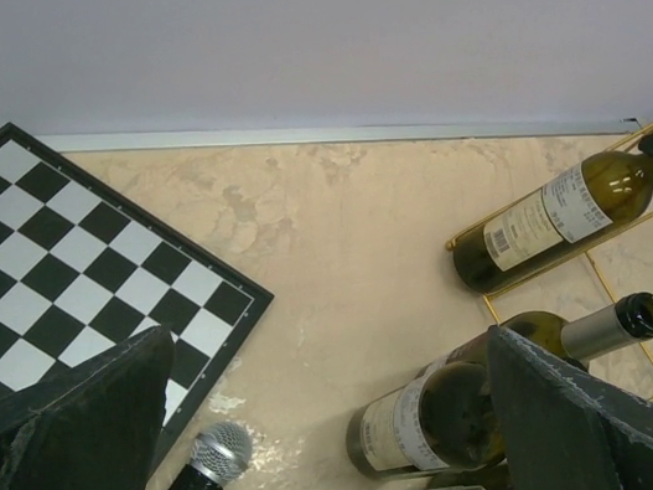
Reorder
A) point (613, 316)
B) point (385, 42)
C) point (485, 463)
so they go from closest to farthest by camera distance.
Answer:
point (613, 316) → point (485, 463) → point (385, 42)

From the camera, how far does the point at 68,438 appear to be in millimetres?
88

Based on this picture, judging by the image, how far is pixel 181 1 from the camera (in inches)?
18.63

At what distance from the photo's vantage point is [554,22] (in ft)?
1.99

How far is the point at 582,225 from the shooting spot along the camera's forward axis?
1.600 ft

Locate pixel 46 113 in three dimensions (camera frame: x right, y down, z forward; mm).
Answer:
(-286, -134, 558)

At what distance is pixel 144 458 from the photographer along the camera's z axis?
0.408 feet

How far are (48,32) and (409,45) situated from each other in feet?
1.16

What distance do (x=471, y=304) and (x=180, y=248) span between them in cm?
33.5

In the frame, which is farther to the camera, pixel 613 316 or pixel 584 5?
pixel 584 5

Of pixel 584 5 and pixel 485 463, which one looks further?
pixel 584 5

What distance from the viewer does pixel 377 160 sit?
2.228ft

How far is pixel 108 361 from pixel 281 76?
521 mm

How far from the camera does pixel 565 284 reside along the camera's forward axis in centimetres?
67.3

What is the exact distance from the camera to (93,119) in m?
0.58

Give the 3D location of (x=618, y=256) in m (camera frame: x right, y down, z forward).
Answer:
(0.411, 0.016, 0.721)

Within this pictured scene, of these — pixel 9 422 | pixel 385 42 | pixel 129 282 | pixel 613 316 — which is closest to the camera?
pixel 9 422

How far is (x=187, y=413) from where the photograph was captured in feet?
1.55

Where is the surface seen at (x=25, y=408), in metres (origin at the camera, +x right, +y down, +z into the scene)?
(-0.048, 0.026, 0.087)

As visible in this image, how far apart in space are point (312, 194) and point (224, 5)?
0.23 metres

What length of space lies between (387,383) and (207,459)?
200 mm

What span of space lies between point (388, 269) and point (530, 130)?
1.161ft
